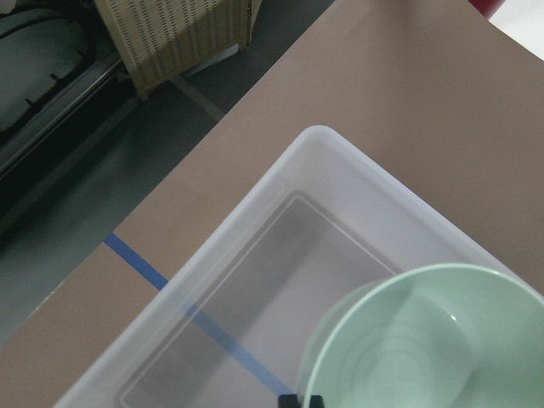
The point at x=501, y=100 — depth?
37.3 cm
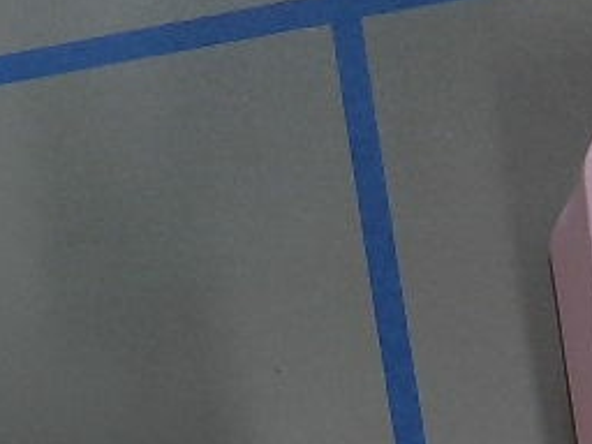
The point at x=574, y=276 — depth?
30.6 cm
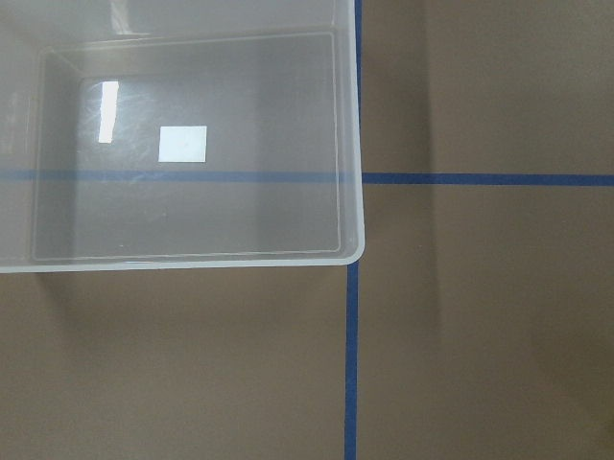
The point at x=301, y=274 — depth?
39.9 cm
